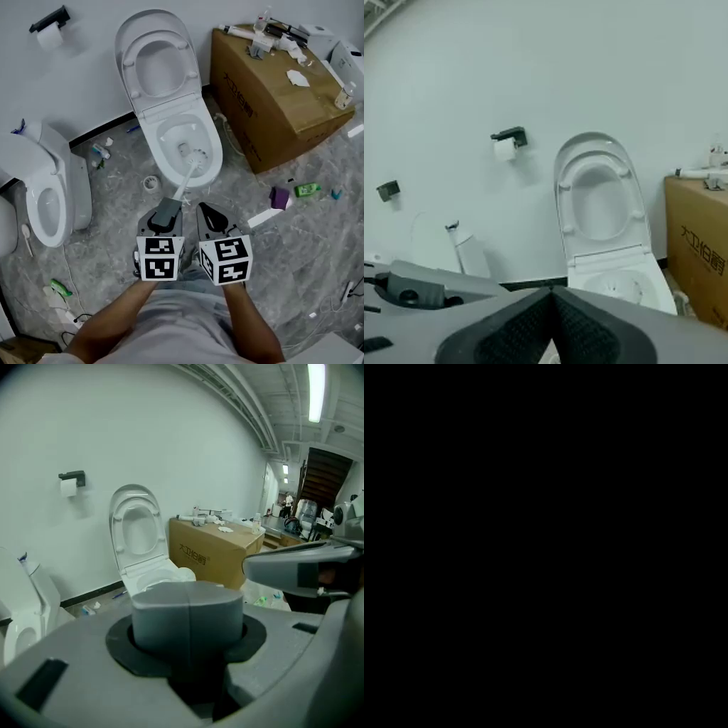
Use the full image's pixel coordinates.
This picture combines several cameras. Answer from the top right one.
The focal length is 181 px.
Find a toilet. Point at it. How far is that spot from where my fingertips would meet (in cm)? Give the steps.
Where the fingertips would meet: pixel (541, 284), depth ≈ 10.7 cm
Toilet: pixel (617, 278), depth ≈ 71.2 cm
Ahead = object depth − fingertip depth = 71.2 − 10.7 = 60.5 cm
Right of the fingertips ≈ 28.0 cm
Down from the fingertips ≈ 28.9 cm
Total distance = √(ahead² + right² + down²) = √(60.5² + 28.0² + 28.9²) = 72.7 cm
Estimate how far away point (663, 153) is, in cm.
92.3
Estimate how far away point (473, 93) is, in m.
0.967
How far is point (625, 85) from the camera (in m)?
0.855
